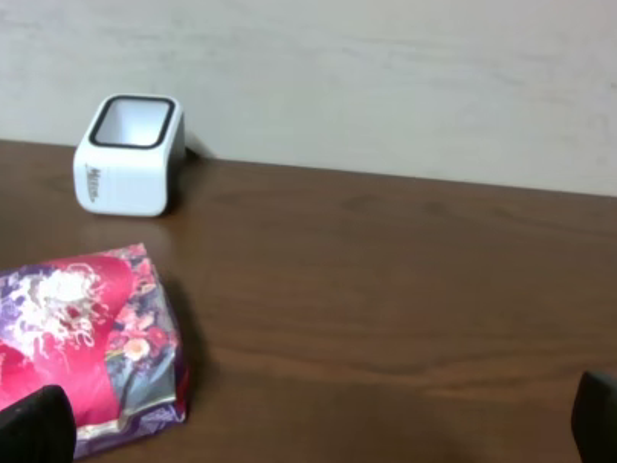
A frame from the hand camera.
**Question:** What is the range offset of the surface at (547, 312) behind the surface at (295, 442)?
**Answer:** Roughly 4.7 in farther from the camera.

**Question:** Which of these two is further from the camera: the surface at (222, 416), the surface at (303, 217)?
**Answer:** My answer is the surface at (303, 217).

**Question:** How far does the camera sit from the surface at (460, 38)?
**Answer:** About 21.0 in from the camera.

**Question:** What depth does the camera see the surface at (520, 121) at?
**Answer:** Somewhere near 22.5 in.

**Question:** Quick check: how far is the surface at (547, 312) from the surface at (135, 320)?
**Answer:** They're about 12.4 in apart.

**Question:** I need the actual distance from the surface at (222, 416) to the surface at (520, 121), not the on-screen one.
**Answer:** 18.5 in

